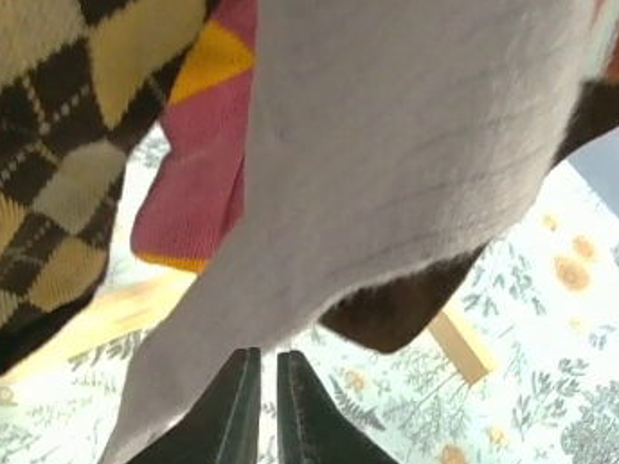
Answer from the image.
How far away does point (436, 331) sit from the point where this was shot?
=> 54.9 cm.
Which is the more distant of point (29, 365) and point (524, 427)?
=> Point (524, 427).
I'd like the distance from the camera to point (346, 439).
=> 9.7 cm.
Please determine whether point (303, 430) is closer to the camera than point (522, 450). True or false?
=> True.
